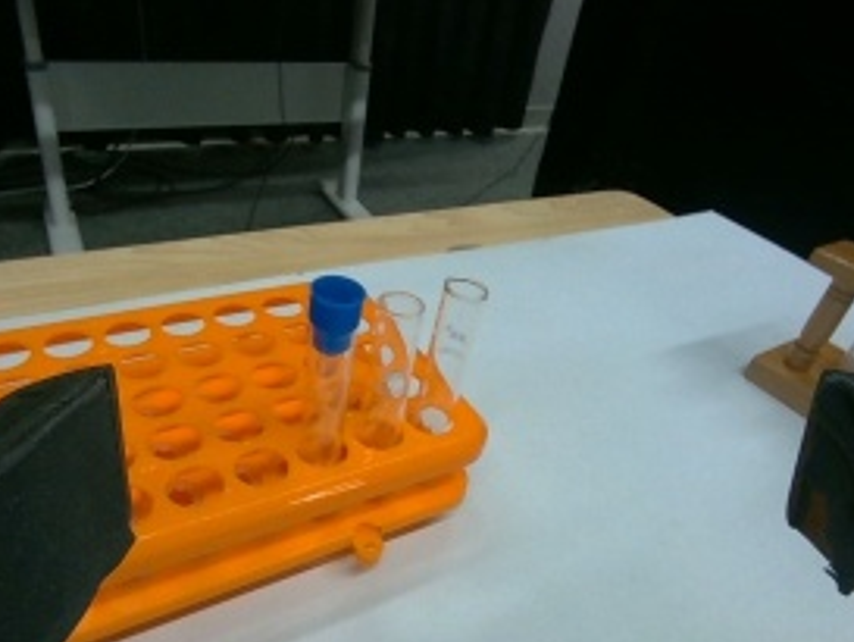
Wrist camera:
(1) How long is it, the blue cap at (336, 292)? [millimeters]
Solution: 22 millimeters.
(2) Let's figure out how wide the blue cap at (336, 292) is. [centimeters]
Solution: 1.4 centimeters.
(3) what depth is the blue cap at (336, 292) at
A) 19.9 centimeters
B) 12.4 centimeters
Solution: A
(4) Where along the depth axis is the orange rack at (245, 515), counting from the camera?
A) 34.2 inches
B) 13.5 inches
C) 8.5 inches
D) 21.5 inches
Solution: C
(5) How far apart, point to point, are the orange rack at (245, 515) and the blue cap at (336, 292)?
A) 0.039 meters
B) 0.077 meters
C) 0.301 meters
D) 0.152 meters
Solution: B
